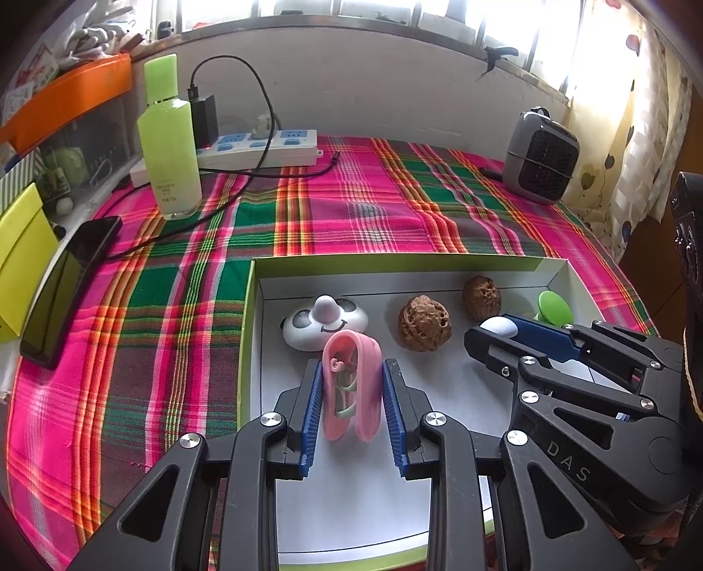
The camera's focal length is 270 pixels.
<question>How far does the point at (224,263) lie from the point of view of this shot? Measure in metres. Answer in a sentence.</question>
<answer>The camera is separated from the point at (224,263) by 0.177 metres.</answer>
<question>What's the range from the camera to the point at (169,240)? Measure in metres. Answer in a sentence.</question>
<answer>The point at (169,240) is at a depth of 0.190 metres.</answer>
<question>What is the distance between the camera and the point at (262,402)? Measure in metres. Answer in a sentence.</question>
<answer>The z-distance from the camera to the point at (262,402) is 0.121 metres.</answer>
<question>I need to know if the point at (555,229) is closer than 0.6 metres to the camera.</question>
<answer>Yes</answer>
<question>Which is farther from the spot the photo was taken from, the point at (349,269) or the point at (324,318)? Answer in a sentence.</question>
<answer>Between the point at (324,318) and the point at (349,269), the one that lies farther from the camera is the point at (349,269).</answer>
